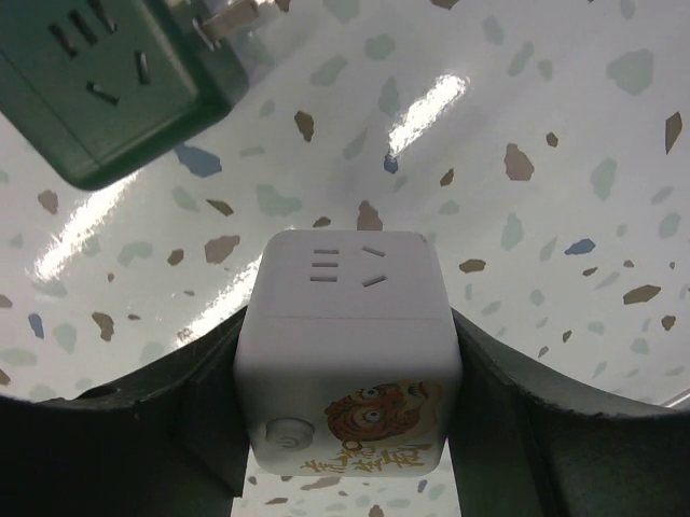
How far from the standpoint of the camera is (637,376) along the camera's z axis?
0.278 metres

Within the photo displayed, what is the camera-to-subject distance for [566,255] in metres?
0.225

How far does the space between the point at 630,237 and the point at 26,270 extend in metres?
0.306

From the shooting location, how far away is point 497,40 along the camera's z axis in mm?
169

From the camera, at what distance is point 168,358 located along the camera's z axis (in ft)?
0.317

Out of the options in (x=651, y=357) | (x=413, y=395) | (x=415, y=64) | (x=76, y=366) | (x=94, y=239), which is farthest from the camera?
(x=651, y=357)

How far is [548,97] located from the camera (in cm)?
18.2

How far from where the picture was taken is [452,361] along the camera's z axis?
100 mm

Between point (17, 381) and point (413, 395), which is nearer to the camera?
point (413, 395)

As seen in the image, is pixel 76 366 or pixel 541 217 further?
pixel 76 366

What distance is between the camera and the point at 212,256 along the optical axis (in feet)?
0.682

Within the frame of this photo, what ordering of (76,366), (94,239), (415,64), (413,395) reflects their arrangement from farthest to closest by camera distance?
(76,366) > (94,239) > (415,64) > (413,395)

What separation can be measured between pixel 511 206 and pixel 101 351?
0.757ft

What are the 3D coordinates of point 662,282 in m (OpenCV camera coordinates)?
(0.176, 0.010, 0.239)

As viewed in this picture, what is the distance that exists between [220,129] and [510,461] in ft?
0.532

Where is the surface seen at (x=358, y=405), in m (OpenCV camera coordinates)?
(0.001, 0.034, 0.104)

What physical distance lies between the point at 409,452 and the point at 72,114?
0.429 feet

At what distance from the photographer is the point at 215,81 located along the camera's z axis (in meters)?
0.120

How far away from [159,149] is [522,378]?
0.116 m

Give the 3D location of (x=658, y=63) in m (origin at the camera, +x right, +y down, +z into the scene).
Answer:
(0.130, -0.086, 0.179)

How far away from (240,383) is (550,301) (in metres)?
0.196

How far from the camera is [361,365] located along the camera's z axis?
0.098 metres

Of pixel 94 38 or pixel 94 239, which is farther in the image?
pixel 94 239
